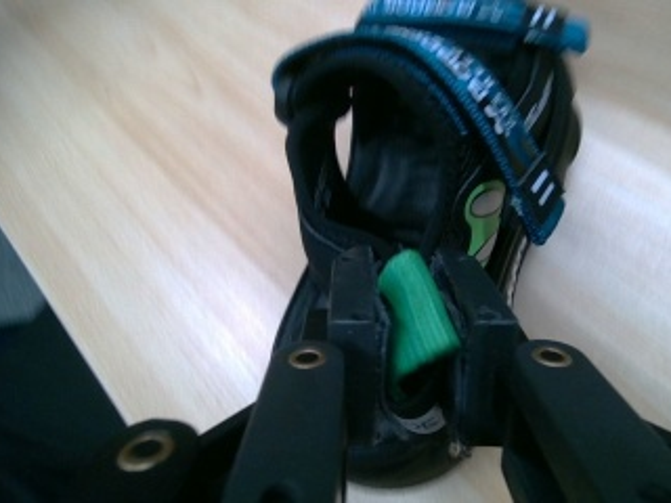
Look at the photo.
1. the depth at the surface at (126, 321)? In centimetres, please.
Approximately 20.9 centimetres.
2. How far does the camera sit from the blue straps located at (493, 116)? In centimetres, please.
Depth: 9.3 centimetres.
